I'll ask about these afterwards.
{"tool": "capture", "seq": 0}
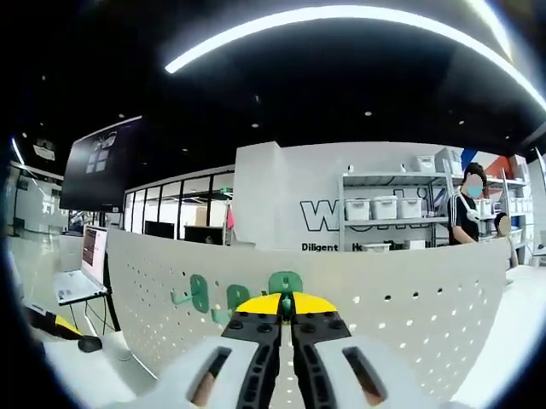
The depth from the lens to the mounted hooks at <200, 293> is 16cm.
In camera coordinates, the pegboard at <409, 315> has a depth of 10cm.
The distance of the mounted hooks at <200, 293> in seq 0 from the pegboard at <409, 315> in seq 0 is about 21cm.
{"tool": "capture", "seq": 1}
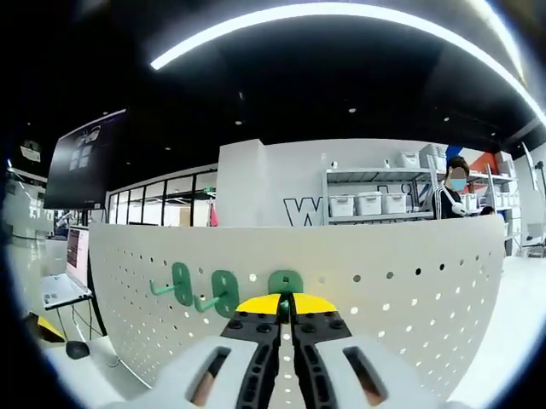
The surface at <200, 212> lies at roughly 360cm from the camera.
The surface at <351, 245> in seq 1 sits 12cm from the camera.
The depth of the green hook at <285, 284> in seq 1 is 12cm.
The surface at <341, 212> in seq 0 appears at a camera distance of 198cm.
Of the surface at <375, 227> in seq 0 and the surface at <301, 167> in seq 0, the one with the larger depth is the surface at <301, 167> in seq 0.
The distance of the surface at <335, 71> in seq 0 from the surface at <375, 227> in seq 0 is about 204cm.
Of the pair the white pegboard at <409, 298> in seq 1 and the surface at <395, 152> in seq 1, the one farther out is the surface at <395, 152> in seq 1.
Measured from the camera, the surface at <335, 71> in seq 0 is 158cm away.
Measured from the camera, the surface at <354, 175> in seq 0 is 202cm away.
